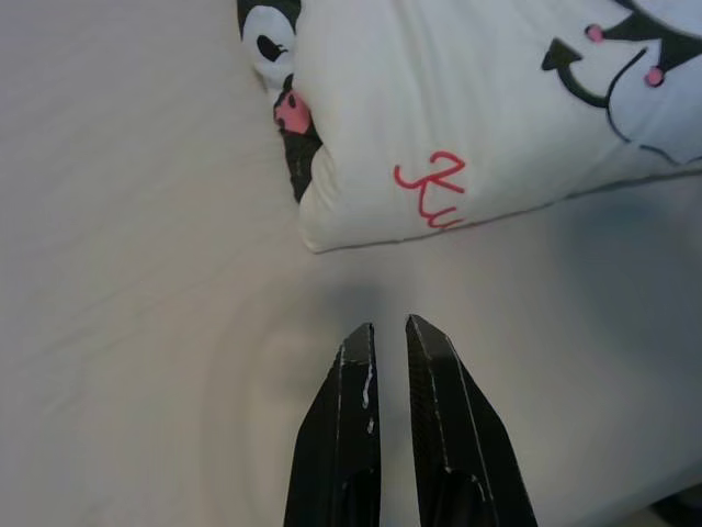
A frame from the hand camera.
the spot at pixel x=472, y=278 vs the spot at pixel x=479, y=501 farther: the spot at pixel x=472, y=278
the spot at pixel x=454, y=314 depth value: 29.9 cm
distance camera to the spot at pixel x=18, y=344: 34.4 cm
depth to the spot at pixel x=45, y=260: 36.4 cm
